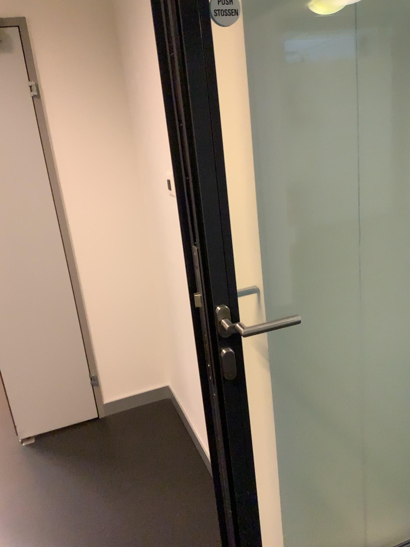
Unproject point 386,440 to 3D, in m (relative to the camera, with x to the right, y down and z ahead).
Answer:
(0.55, 0.52, 1.38)

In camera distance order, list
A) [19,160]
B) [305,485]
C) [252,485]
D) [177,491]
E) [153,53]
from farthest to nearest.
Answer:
[19,160], [177,491], [153,53], [305,485], [252,485]

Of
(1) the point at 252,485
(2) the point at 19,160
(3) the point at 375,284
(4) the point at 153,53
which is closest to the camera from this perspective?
(1) the point at 252,485

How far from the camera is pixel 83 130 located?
7.28 ft

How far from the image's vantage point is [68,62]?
2.12 m

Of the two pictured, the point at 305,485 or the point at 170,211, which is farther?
the point at 170,211

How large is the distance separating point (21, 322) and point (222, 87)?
172 cm

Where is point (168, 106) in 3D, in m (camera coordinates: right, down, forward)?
(-0.07, -0.31, 0.88)

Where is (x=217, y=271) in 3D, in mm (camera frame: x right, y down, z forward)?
(28, 8, 941)

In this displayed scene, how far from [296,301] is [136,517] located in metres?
1.25

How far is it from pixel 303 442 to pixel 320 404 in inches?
4.7

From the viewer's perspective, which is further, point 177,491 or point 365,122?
point 177,491

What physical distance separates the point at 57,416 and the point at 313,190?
2024mm

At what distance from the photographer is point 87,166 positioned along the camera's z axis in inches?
89.1

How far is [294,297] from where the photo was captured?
3.79ft

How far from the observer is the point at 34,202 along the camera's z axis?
7.21 ft

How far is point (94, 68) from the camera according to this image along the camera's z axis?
7.10 feet

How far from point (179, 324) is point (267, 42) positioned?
131 centimetres

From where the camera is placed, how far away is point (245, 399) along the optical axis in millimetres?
1049

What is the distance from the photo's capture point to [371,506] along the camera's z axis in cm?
144

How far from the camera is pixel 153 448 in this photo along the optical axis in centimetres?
224

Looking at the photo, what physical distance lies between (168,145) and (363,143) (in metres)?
0.50

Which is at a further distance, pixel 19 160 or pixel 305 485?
pixel 19 160
